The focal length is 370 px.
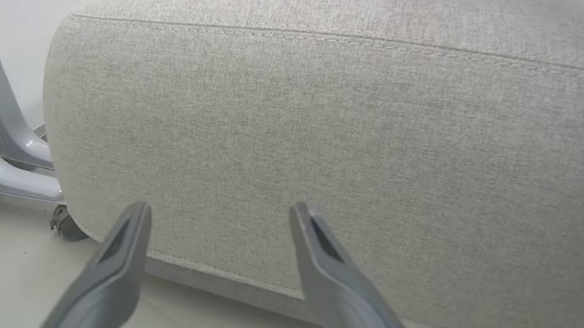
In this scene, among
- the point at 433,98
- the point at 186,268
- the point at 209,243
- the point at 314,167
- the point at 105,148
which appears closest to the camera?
the point at 433,98

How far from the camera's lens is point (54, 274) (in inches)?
17.06

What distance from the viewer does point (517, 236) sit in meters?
0.245

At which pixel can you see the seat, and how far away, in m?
(351, 117), 0.236 m

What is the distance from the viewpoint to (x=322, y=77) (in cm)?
23.4

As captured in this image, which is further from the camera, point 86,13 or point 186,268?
point 186,268

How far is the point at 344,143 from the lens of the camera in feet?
0.790

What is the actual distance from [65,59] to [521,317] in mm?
396

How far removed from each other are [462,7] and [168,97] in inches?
7.73

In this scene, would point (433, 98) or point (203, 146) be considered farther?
point (203, 146)

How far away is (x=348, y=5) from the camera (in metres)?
0.246

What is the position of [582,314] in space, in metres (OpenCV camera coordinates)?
(0.196, 0.103, 0.266)

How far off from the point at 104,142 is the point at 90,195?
7.0cm

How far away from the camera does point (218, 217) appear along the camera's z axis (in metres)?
0.289

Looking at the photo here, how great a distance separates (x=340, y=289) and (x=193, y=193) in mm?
226

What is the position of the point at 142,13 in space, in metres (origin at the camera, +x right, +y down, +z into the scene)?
(-0.109, -0.111, 0.258)

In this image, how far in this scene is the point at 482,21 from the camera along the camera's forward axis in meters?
0.237

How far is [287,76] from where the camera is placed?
236 millimetres
